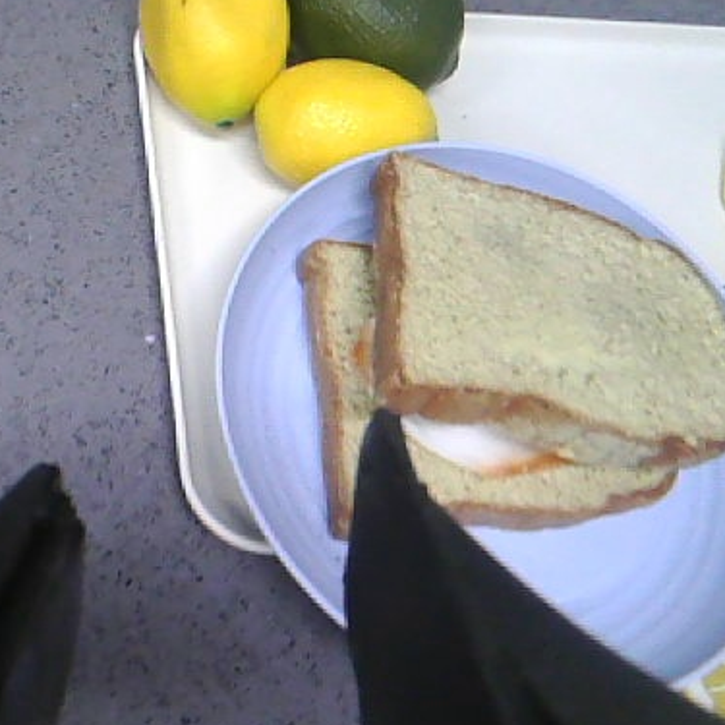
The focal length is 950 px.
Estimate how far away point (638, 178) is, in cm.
47.7
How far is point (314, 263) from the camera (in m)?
0.360
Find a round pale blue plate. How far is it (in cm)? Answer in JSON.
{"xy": [669, 579], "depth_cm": 35.5}
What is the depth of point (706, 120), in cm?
50.4
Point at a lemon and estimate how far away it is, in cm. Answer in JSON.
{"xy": [215, 16], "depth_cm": 38.1}
